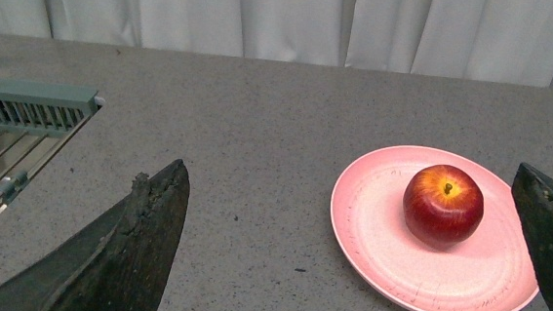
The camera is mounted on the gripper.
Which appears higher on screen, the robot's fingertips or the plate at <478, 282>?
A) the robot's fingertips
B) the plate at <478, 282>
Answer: A
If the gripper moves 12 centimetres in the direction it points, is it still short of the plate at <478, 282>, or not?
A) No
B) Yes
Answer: B
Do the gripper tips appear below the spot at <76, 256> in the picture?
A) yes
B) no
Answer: B
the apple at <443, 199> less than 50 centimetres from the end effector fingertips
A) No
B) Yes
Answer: B
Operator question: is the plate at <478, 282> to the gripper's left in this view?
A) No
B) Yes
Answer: A
